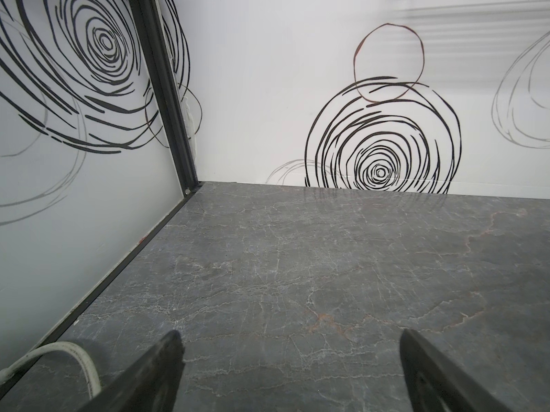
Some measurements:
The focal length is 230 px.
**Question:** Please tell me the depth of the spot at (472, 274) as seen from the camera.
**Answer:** Roughly 0.272 meters

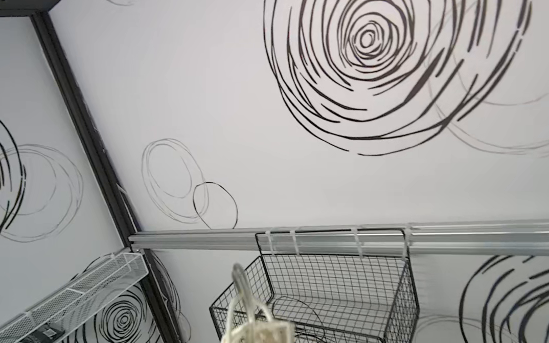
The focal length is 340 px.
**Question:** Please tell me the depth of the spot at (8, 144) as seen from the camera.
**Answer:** Roughly 0.686 meters

